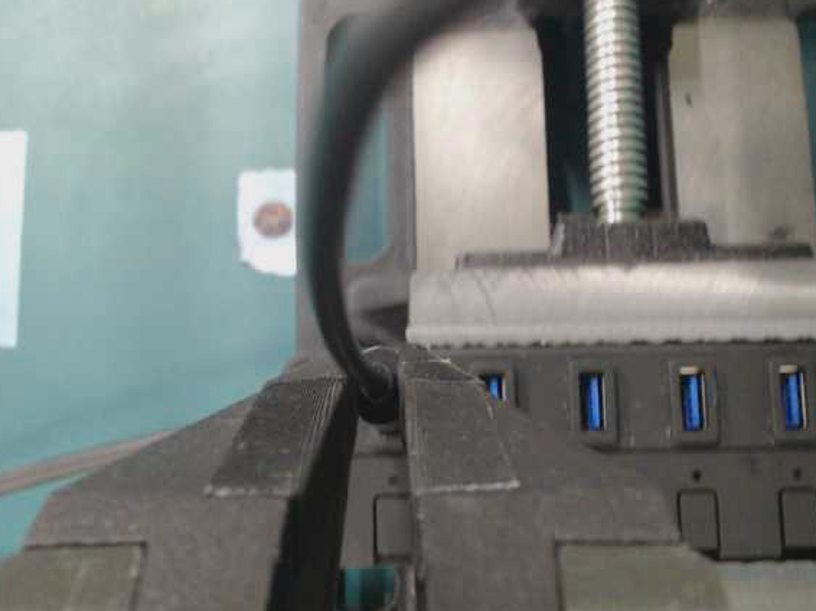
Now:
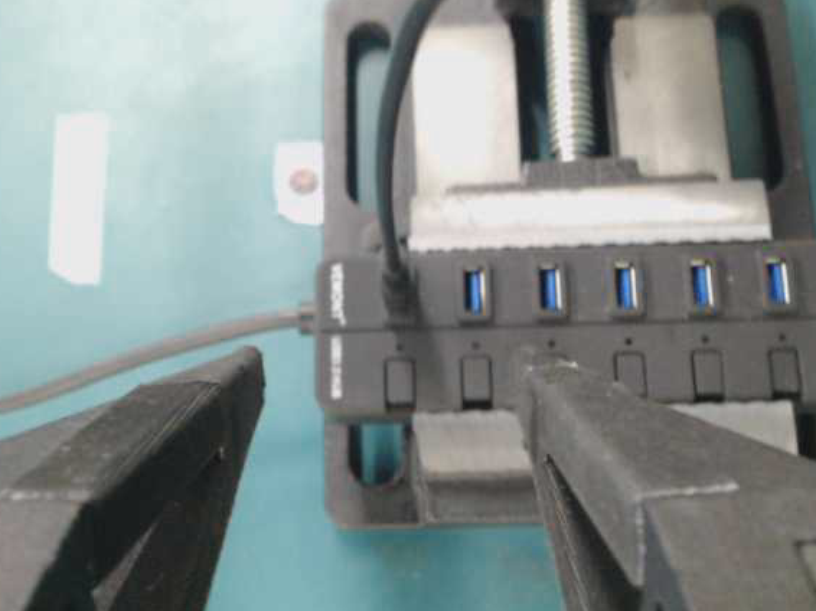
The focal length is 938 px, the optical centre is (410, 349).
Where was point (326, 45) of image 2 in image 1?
[303, 47]
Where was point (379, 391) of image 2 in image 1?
[368, 538]
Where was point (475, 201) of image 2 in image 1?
[494, 278]
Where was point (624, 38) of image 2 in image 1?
[685, 50]
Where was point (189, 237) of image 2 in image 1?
[129, 290]
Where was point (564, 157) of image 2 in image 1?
[610, 216]
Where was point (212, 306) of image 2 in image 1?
[158, 379]
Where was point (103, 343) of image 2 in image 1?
[20, 425]
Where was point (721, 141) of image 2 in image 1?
[807, 190]
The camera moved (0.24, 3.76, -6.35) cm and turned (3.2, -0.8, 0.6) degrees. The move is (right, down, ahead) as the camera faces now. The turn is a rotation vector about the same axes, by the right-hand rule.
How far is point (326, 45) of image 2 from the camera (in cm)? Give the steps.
In image 1: (303, 47)
Lens distortion: small
Without the rotation = (303, 47) rotated by (-3.2, 0.8, -0.6) degrees = (315, 105)
Shift in y = 105 - 45 = 60 px
Pixels from centre = 105 - 349 = -244 px
Depth = (focal length · move down - pixels from centre · move ahead) / shift = (938 · 3.76 - (-244) · (-6.35)) / 60 = (3526.88 - 1549.4) / 60 = 1977.48 / 60 = 33.0 cm
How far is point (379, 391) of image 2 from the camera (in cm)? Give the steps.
In image 1: (368, 538)
Lens distortion: small
Without the rotation = (368, 538) rotated by (-3.2, 0.8, -0.6) degrees = (383, 593)
Shift in y = 593 - 391 = 202 px
Pixels from centre = 593 - 349 = 244 px
Depth = (focal length · move down - pixels from centre · move ahead) / shift = (938 · 3.76 - 244 · (-6.35)) / 202 = (3526.88 - (-1549.4)) / 202 = 5076.28 / 202 = 25.1 cm
